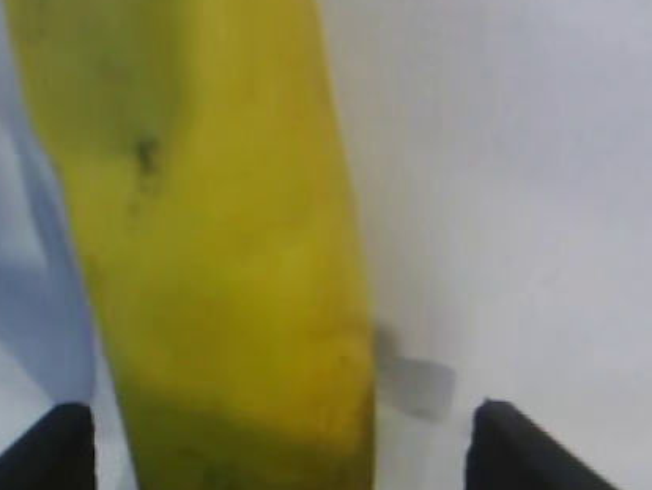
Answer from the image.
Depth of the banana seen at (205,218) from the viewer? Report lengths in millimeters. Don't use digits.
eighty-one millimetres
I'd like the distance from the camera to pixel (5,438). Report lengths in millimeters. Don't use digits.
one hundred thirty-three millimetres
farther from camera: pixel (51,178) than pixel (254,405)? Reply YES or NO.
YES
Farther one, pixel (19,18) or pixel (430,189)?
pixel (430,189)
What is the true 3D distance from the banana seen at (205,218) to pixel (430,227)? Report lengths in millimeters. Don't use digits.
forty-nine millimetres
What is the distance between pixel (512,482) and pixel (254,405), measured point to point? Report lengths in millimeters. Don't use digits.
thirty-six millimetres
